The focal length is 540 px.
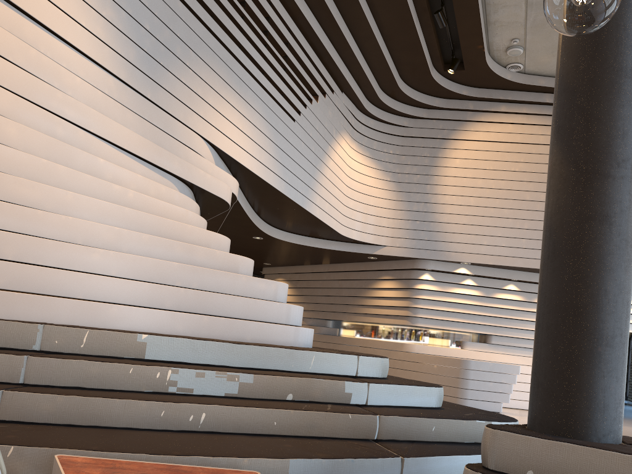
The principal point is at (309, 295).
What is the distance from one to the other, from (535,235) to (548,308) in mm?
8346

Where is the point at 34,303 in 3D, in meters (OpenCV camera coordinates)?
(-1.68, 0.05, 3.32)

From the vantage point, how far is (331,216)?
9.28 metres

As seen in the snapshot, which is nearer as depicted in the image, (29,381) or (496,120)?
(29,381)

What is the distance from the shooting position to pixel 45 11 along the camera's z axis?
365 cm

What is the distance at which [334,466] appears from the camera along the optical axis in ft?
9.68

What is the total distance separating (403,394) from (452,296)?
7041 millimetres

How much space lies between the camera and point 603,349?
88.4 inches

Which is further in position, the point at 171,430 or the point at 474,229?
the point at 474,229

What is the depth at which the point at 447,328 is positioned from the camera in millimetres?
10954

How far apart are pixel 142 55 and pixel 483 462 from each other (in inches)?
163

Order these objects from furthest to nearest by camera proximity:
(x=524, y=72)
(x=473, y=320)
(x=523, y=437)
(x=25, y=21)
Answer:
(x=473, y=320), (x=524, y=72), (x=25, y=21), (x=523, y=437)

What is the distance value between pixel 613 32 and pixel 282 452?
8.30 feet

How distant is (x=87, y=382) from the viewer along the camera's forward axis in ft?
10.4

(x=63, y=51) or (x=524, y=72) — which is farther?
(x=524, y=72)

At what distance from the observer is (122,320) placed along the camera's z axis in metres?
3.57

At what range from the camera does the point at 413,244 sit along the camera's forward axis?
407 inches

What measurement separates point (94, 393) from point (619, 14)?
10.5 feet

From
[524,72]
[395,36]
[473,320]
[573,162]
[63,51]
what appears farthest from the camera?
[473,320]

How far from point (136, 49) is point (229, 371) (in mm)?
2852

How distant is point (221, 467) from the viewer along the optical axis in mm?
2702

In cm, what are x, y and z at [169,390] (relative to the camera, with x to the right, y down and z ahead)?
(-86, 59, 335)

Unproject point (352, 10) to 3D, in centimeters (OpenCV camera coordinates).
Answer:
(60, -399, 760)
